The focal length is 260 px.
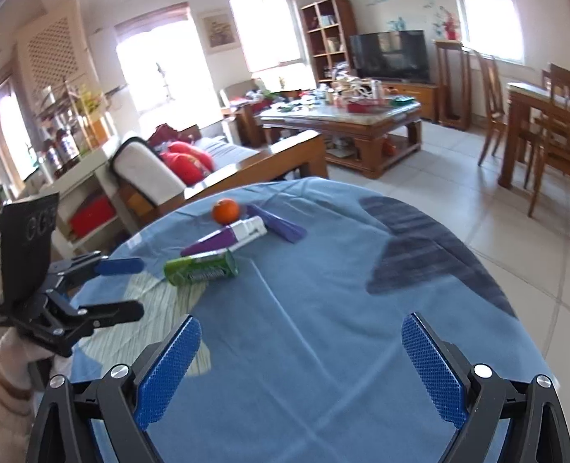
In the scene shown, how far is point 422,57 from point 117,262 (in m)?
3.426

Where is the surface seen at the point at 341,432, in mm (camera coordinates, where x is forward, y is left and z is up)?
(119, -34, -123)

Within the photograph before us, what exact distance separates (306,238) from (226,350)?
144 mm

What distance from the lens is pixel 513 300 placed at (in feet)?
2.478

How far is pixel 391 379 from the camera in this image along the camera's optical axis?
13.7 cm

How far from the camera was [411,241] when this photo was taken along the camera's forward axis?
0.745ft

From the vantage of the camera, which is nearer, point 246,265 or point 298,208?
point 246,265

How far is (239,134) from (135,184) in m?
2.237

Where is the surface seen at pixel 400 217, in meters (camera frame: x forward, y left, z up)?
(0.259, -0.125, 0.017)

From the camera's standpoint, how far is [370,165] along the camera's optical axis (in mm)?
1696

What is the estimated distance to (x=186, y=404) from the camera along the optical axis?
15.7 cm

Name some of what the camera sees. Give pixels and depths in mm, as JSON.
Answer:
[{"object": "floor tiles", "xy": [503, 204], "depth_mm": 1202}]

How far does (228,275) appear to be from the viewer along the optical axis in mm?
258

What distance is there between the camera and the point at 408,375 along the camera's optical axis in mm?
135

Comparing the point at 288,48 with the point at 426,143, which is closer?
the point at 426,143

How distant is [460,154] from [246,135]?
7.275 ft

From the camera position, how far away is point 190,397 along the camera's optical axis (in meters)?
0.161

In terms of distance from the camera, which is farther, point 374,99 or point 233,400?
point 374,99
